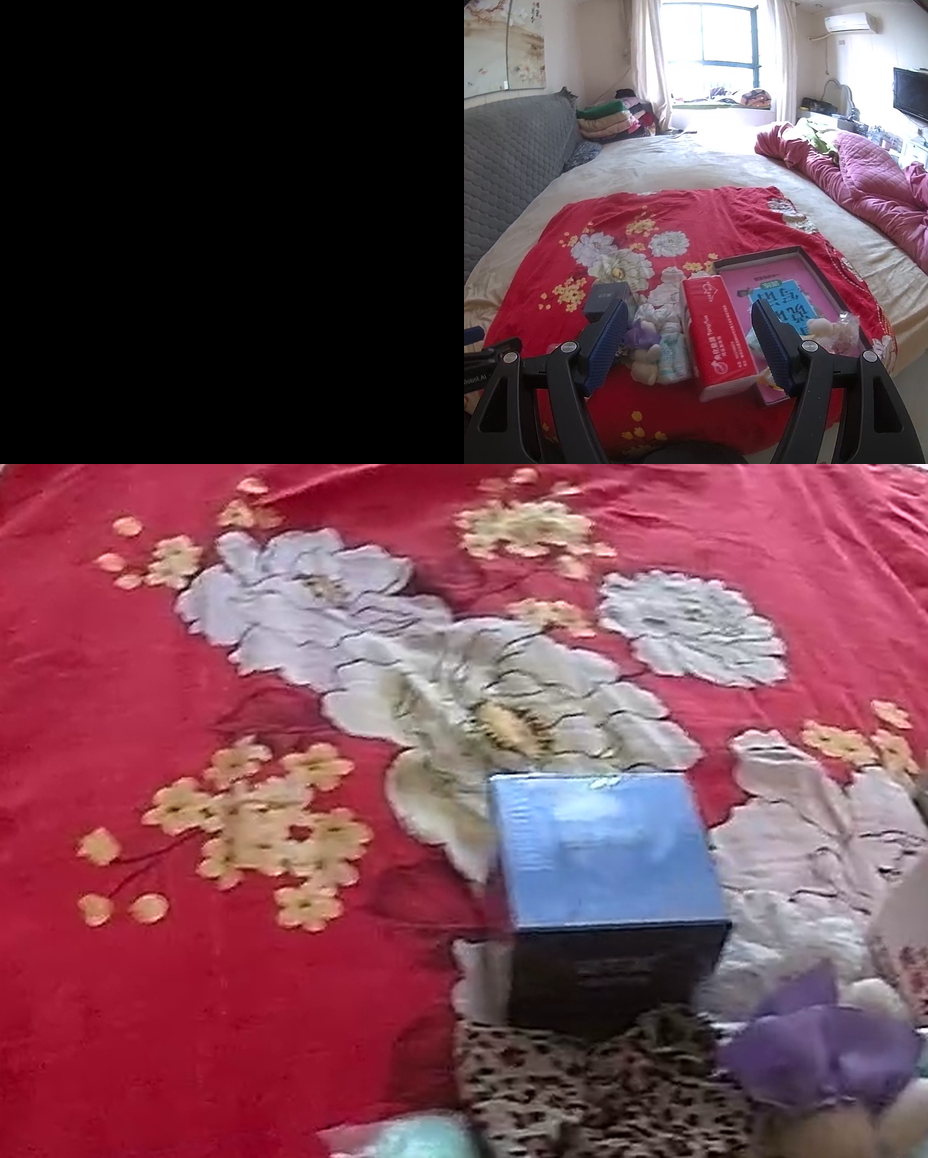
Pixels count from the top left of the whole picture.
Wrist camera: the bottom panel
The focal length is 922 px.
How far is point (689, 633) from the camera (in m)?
0.48
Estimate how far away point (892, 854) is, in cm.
39.4
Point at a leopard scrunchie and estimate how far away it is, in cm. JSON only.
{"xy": [603, 1125], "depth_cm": 29.1}
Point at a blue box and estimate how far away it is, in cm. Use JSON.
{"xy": [603, 879], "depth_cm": 29.7}
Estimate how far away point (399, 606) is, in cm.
47.3
